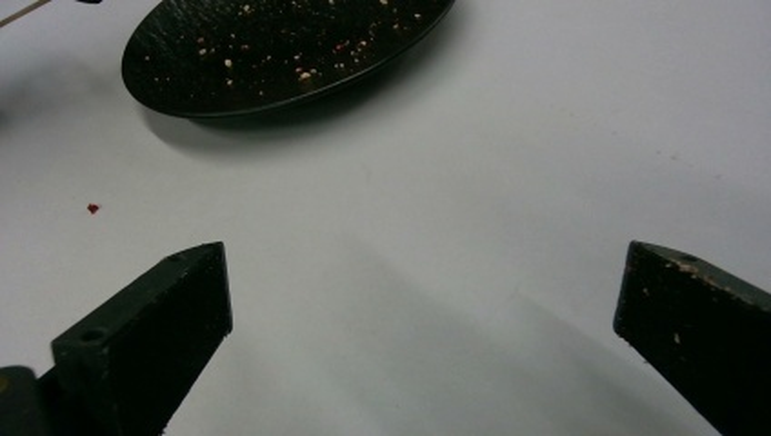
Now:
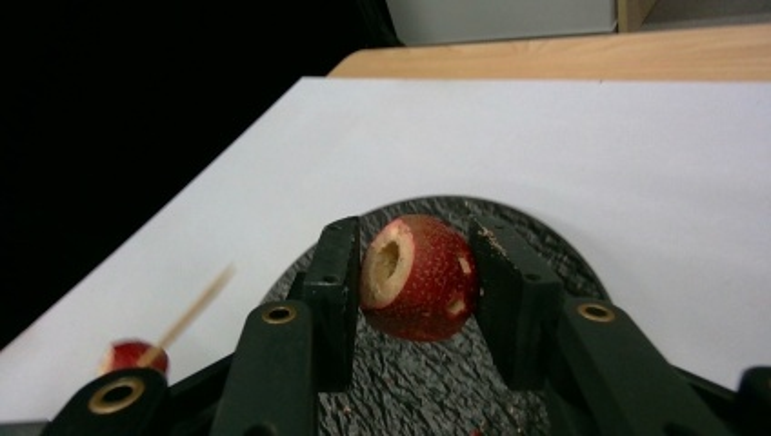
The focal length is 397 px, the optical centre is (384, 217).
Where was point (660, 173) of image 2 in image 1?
out of view
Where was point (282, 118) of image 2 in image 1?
out of view
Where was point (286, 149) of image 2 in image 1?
out of view
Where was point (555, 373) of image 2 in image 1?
on the gripper
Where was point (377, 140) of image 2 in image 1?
out of view
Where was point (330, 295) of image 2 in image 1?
on the gripper
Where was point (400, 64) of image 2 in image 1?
out of view
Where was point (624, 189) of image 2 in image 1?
out of view
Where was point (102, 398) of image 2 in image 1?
on the gripper
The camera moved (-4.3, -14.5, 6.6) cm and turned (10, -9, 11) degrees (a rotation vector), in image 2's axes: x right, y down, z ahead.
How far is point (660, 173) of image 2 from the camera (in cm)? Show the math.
In image 1: out of view, so can't triangulate
Depth ≈ 21.9 cm
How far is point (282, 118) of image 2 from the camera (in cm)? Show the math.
In image 1: out of view, so can't triangulate
Depth ≈ 51.0 cm
